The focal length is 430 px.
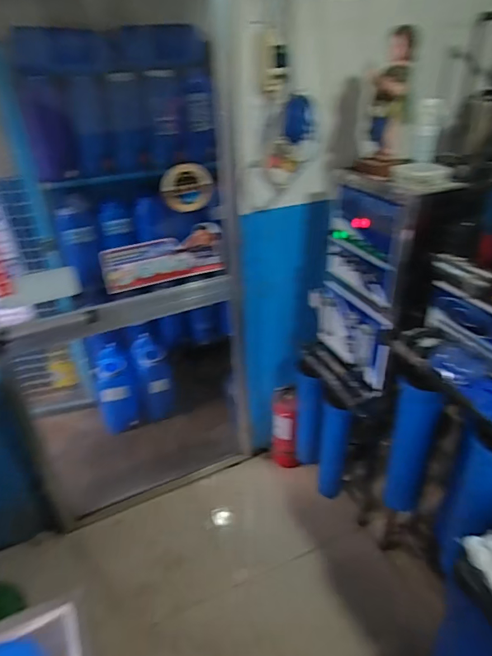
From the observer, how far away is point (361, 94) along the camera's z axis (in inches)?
50.68

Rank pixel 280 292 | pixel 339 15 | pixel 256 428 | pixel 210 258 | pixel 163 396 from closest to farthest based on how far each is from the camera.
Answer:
pixel 339 15 → pixel 210 258 → pixel 280 292 → pixel 256 428 → pixel 163 396

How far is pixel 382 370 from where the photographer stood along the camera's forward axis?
1.408 metres

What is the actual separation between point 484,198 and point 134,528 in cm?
180.3

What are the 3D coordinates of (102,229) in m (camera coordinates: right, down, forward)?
(-0.684, -0.471, 2.042)

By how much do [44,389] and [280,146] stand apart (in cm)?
171.8

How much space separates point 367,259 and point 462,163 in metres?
0.593

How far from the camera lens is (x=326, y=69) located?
1248mm

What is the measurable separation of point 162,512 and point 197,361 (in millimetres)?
945

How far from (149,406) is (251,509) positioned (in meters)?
0.717

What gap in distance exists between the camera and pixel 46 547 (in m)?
1.713

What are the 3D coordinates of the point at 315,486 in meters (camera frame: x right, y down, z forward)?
(0.306, 0.696, 1.886)

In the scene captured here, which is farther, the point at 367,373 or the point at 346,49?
the point at 367,373

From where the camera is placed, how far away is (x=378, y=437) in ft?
5.594

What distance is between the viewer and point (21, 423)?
1514mm

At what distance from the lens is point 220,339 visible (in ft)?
8.324

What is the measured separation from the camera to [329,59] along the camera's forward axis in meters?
1.231

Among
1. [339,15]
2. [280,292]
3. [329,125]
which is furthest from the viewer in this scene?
[280,292]

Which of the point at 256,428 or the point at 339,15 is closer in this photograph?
the point at 339,15

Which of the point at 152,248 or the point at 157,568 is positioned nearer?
the point at 152,248

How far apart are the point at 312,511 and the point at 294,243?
1.144 meters

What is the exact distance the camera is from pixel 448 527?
128.2 cm

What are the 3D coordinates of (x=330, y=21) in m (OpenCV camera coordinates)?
(0.232, -0.840, 1.178)
